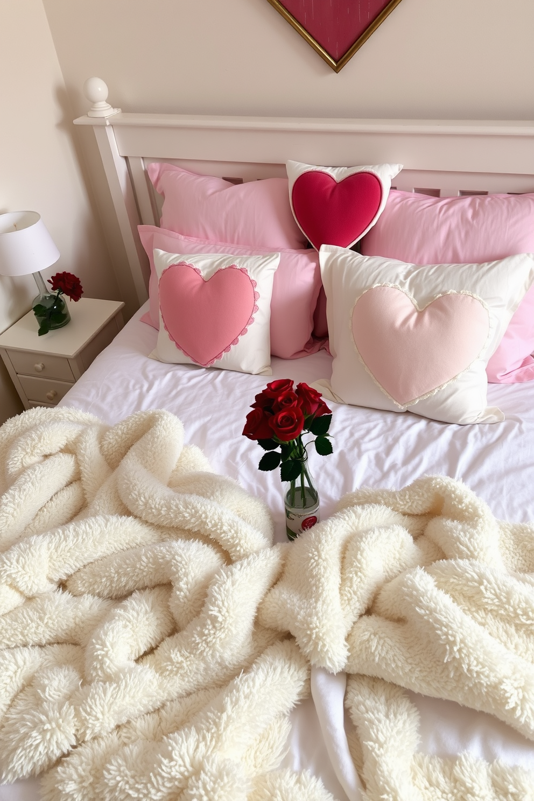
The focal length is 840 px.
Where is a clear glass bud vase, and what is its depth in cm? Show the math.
Location: (301, 502)
Endpoints: (295, 538), (305, 451)
Span in pixels = √((305 - 295)² + (538 - 451)²) = 88 px
Real span ≈ 21.8 cm
Distance from the camera = focal length × real span / span in pixels = 840 × 21.8 / 88 = 208.1 cm
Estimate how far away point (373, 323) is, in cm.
242.8
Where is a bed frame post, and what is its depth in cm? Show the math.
Location: (118, 193)
Endpoints: (93, 78), (141, 303)
Span in pixels = √((141 - 93)² + (303 - 78)²) = 230 px
Real span ≈ 86.8 cm
Distance from the camera = focal length × real span / span in pixels = 840 × 86.8 / 230 = 317.0 cm
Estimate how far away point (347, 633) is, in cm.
186.2
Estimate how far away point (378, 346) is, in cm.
241.8
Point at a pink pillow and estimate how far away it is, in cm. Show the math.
Location: (284, 287)
Endpoints: (140, 236), (313, 311)
Span in pixels = √((313 - 140)² + (311 - 236)²) = 189 px
Real span ≈ 60.8 cm
Distance from the camera = focal length × real span / span in pixels = 840 × 60.8 / 189 = 270.2 cm
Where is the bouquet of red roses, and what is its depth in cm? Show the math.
Location: (288, 425)
Endpoints: (282, 480), (290, 378)
Span in pixels = √((290 - 282)² + (480 - 378)²) = 102 px
Real span ≈ 23.3 cm
Distance from the camera = focal length × real span / span in pixels = 840 × 23.3 / 102 = 191.9 cm
